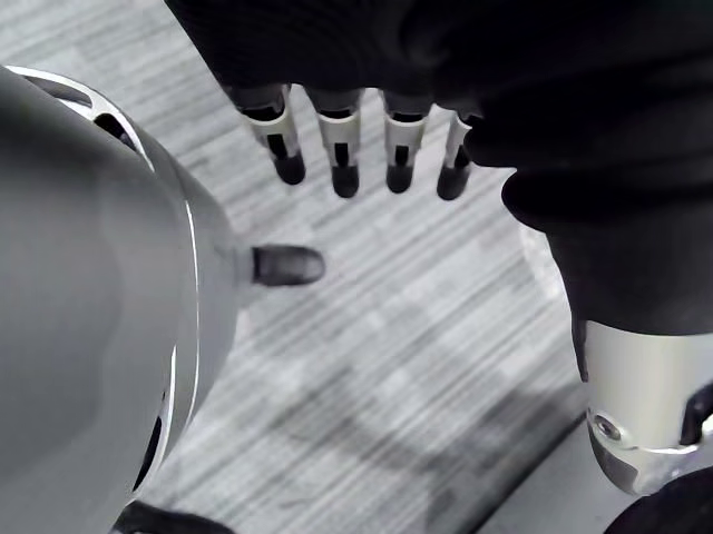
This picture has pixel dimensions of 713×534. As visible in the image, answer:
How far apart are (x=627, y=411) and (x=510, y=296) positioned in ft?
2.059

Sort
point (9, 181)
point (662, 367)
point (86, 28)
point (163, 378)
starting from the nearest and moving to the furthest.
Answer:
1. point (662, 367)
2. point (9, 181)
3. point (163, 378)
4. point (86, 28)

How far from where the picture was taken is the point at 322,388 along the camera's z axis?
1.846ft

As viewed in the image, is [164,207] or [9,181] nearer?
[9,181]

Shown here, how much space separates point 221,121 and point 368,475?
25.38 inches

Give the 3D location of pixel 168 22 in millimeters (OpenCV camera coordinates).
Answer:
(-327, -419, 554)

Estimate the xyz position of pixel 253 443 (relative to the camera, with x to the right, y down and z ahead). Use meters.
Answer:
(-0.179, 0.267, 0.532)

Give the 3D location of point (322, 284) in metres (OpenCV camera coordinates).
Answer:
(-0.075, 0.015, 0.576)

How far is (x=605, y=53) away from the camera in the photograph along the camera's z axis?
0.146 feet

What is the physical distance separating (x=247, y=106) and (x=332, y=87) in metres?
0.034

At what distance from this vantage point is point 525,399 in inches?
25.39

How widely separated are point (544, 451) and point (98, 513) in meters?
0.734

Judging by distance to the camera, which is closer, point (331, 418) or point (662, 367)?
point (662, 367)

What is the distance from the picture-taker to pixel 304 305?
567 mm

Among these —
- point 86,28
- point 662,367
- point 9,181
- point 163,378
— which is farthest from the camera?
point 86,28

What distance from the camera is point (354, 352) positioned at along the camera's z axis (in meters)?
0.580

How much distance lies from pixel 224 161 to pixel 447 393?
1.832ft

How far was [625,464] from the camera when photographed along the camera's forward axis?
8.5 centimetres

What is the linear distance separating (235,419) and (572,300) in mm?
570

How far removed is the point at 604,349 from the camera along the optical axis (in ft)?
0.204

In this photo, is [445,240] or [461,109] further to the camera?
[445,240]

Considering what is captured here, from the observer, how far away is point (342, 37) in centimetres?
6.7

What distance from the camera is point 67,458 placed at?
95mm
